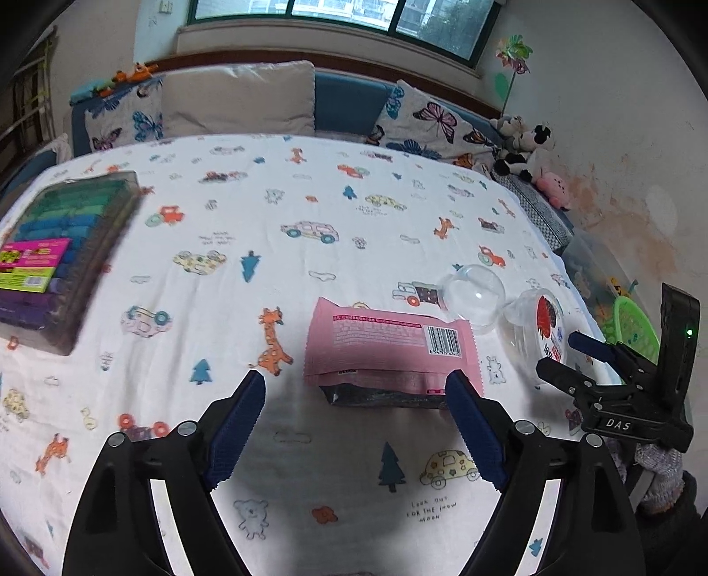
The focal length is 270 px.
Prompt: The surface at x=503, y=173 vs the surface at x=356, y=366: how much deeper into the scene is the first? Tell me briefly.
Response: The surface at x=503, y=173 is 926 mm farther back.

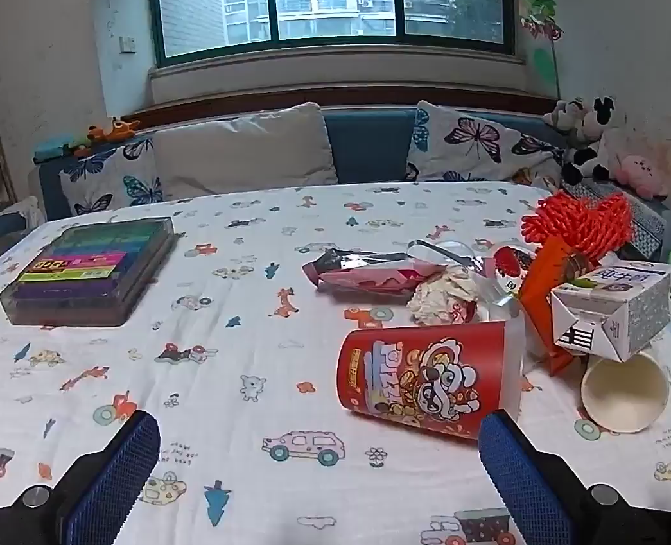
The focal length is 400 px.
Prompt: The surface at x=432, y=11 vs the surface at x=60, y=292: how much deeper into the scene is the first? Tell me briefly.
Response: The surface at x=432, y=11 is 1475 mm farther back.

